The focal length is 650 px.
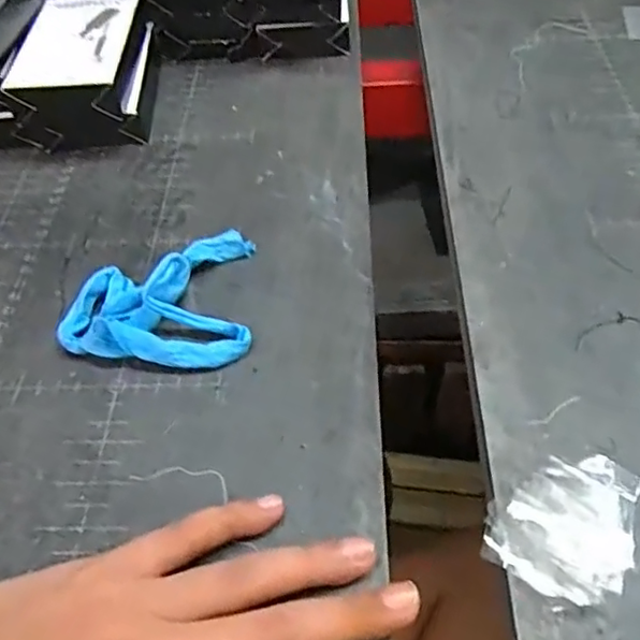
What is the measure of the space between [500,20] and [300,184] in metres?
0.236

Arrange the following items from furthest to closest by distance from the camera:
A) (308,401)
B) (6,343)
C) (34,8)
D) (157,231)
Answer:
(34,8), (157,231), (6,343), (308,401)

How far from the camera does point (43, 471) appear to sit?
28.7cm

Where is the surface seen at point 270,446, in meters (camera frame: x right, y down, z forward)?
(-0.022, 0.056, 0.289)

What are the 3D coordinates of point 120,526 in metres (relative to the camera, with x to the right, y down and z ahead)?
(-0.083, 0.086, 0.272)

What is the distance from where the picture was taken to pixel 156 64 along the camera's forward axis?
48.7 centimetres

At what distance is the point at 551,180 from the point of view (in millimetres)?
383

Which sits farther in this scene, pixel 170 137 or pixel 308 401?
pixel 170 137

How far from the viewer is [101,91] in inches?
15.72

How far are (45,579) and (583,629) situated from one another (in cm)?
19.5

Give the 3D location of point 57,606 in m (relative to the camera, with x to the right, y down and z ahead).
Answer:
(-0.091, 0.099, 0.227)

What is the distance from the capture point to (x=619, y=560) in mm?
249

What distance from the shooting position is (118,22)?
0.428 m

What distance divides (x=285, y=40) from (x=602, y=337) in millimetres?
321

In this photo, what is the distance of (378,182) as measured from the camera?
627 mm

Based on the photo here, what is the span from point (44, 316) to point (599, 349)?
0.282 m

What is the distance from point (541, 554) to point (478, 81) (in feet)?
1.082

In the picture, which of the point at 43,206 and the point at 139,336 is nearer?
the point at 139,336

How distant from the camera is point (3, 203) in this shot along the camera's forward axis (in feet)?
1.323

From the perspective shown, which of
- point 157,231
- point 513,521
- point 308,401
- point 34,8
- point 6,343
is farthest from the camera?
point 34,8

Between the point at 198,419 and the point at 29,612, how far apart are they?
103mm

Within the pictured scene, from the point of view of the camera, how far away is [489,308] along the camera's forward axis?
32.7cm

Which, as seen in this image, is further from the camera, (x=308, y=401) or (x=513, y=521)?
(x=308, y=401)
